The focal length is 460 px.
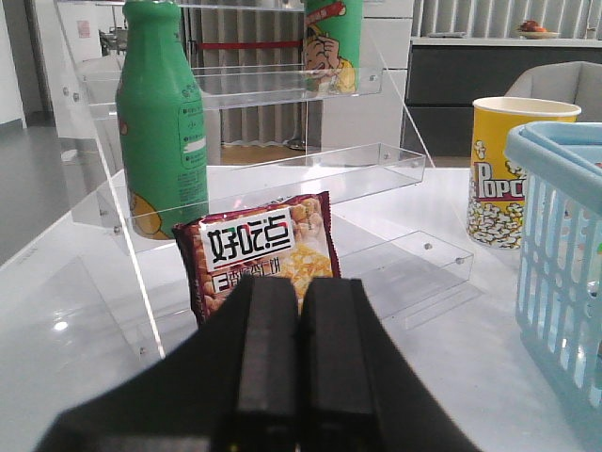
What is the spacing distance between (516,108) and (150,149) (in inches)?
18.04

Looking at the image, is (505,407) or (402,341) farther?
(402,341)

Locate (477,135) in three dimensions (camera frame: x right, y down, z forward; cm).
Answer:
(21.7, -8.6, 57.4)

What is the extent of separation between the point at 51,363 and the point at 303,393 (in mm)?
391

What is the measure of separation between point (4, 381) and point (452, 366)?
36.3cm

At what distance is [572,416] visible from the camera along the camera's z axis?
33.5cm

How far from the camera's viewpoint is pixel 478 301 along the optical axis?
0.482 m

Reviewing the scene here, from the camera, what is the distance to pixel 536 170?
325 millimetres

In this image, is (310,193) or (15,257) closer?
(310,193)

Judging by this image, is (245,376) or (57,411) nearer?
(245,376)

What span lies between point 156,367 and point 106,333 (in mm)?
398

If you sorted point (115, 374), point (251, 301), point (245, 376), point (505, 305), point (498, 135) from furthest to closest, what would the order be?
point (498, 135) > point (505, 305) > point (115, 374) > point (251, 301) > point (245, 376)

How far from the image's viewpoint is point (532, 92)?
159.5cm

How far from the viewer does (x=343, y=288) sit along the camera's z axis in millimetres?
106

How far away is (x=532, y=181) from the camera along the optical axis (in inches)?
14.60

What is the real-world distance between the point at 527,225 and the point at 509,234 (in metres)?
0.205

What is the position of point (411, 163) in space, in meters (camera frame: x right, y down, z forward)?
(0.127, -0.048, 0.535)

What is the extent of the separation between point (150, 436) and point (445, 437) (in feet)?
0.131

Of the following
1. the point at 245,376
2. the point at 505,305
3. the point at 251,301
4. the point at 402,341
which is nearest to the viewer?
the point at 245,376

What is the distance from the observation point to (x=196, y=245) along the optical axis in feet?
1.131

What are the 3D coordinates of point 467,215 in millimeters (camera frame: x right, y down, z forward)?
(227, 14, 632)

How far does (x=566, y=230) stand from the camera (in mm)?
332

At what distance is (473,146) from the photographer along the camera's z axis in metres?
0.588
